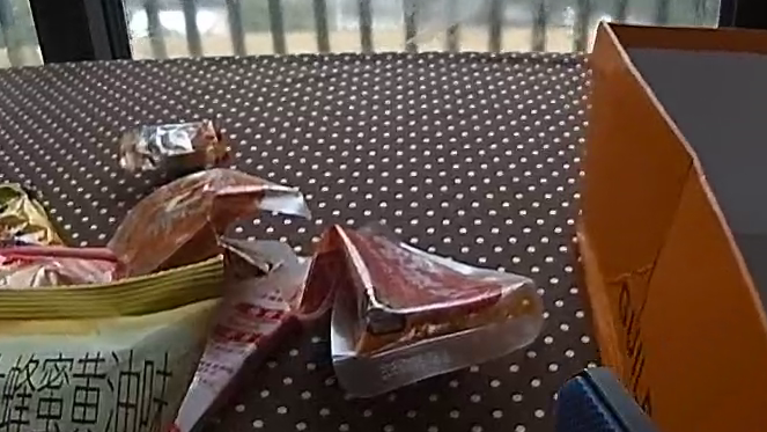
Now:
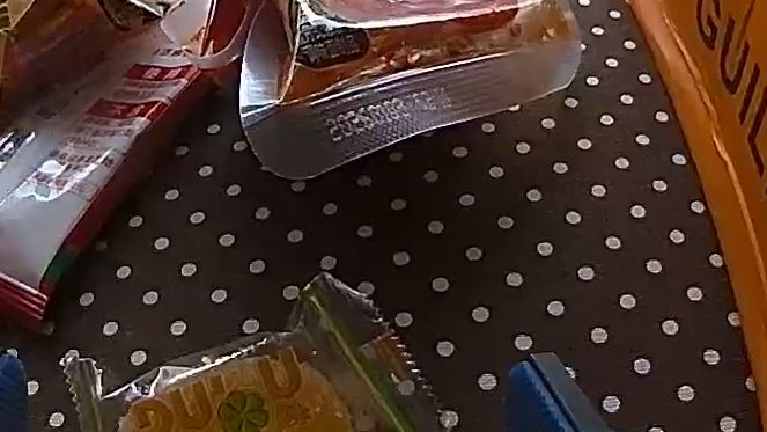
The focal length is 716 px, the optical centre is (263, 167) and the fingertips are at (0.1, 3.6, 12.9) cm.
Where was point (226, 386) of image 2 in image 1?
out of view
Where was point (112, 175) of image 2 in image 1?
[231, 379]
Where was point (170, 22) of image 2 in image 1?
[272, 277]
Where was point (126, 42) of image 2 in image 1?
[238, 285]
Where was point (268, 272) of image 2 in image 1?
out of view
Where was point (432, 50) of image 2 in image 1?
[443, 325]
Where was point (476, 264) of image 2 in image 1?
out of view
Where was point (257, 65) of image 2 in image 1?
[340, 328]
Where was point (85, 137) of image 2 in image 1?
[210, 350]
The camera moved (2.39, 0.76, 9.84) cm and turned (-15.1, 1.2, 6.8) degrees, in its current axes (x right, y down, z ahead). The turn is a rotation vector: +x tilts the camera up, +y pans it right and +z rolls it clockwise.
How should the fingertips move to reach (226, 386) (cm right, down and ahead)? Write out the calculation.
Same point in image 1: out of view, so can't triangulate
Estimated depth ≈ 11.5 cm
Right of the camera = (x - centre x) * depth / focal length = (226 - 263) * 11.5 / 716 = -0.6 cm
Down from the camera = (y - centre y) * depth / focal length = (386 - 167) * 11.5 / 716 = 3.5 cm
Offset = (right, down, depth) - fingertips = (-0.6, 3.5, 11.5) - (0.1, 3.6, 12.9) = (-0.7, -0.1, -1.4) cm
Between the fingers? yes
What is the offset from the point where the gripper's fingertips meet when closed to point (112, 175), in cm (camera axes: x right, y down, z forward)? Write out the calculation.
Same point in image 1: (231, 379)
Lens distortion: small
Corrected for the turn = (231, 379) rotated by (15.1, -1.2, -6.8) degrees = (231, 188)
Disparity in x = 231 - 112 = 119 px
Pixels from centre = 231 - 263 = -32 px
Depth = (focal length * move right - pixels from centre * move ahead) / disparity = (716 * 2.39 - (-32) * 9.84) / 119 = (1711.24 - (-314.88)) / 119 = 2026.12 / 119 = 17.0 cm
Right of the camera = (x - centre x) * depth / focal length = (112 - 263) * 17.0 / 716 = -3.6 cm
Down from the camera = (y - centre y) * depth / focal length = (175 - 167) * 17.0 / 716 = 0.2 cm
Offset = (right, down, depth) - fingertips = (-3.6, 0.2, 17.0) - (0.1, 3.6, 12.9) = (-3.7, -3.4, 4.1) cm
Between the fingers? no
